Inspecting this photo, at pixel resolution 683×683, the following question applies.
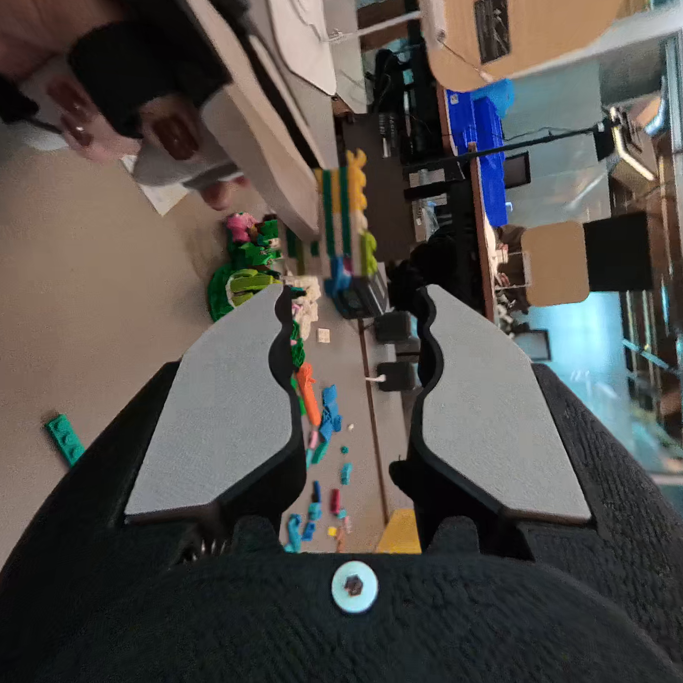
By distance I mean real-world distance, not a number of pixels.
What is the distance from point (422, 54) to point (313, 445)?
6.266 feet

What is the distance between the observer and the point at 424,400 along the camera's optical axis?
8.3 cm

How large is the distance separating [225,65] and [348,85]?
2.015 ft

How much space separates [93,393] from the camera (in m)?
0.220

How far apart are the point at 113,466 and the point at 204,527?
0.070 ft

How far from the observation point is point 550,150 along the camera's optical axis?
3.314m

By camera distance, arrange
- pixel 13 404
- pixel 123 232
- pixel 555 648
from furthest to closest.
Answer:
pixel 123 232
pixel 13 404
pixel 555 648

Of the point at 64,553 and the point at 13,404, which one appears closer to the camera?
the point at 64,553

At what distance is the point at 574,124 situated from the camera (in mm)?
3268

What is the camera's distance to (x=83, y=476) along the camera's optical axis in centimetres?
7.1

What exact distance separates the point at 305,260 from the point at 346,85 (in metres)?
0.604

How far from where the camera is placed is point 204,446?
75mm

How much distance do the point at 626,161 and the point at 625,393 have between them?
112.84 inches

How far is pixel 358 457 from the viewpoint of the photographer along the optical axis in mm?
551

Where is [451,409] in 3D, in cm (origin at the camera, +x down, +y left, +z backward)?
(1.4, -2.3, -8.1)

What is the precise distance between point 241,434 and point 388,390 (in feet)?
1.906

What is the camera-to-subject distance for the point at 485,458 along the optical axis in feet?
0.234

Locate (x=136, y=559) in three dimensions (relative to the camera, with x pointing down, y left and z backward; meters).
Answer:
(0.031, 0.029, -0.060)

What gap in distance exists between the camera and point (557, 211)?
341.3 centimetres

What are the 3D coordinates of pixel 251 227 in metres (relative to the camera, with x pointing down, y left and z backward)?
(-0.100, 0.077, -0.338)

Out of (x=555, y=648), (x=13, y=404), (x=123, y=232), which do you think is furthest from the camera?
(x=123, y=232)

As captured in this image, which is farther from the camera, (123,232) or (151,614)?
(123,232)
